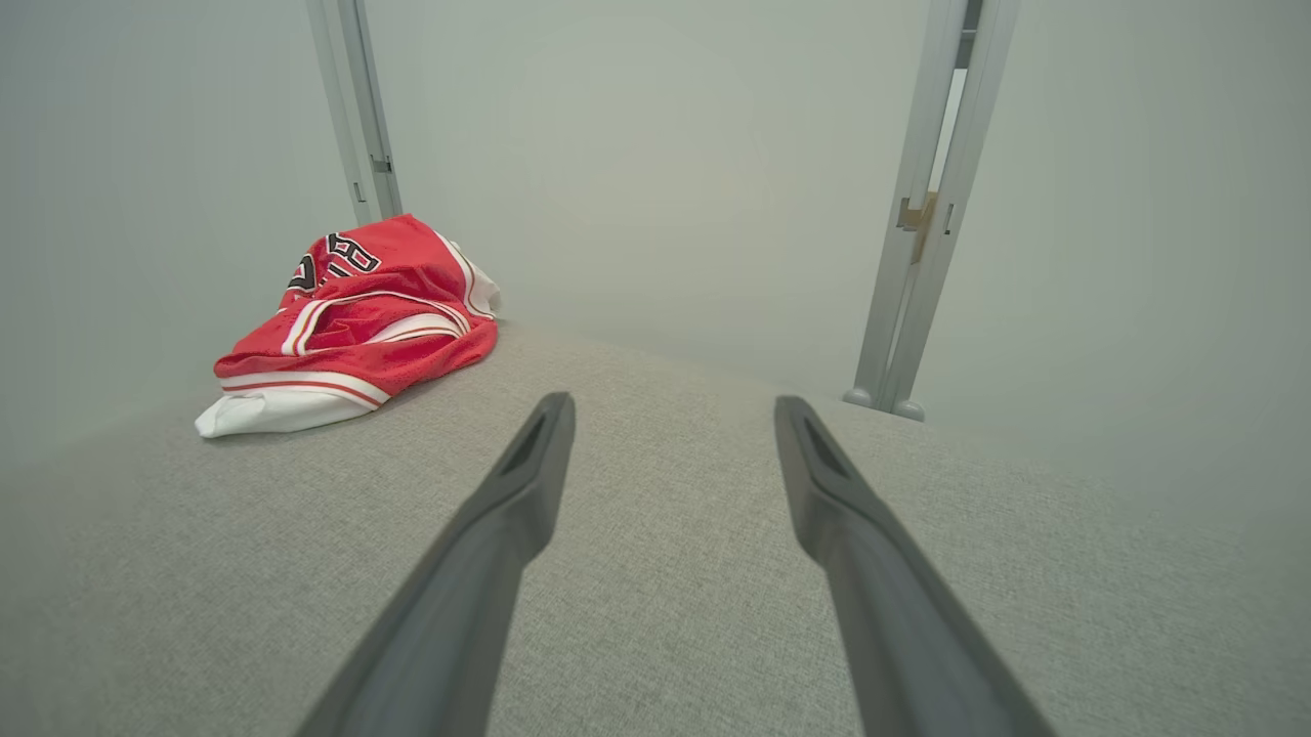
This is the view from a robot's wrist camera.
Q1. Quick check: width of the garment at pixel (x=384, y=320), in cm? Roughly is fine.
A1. Approximately 24 centimetres

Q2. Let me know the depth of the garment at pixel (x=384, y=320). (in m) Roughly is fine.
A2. Approximately 0.44 metres

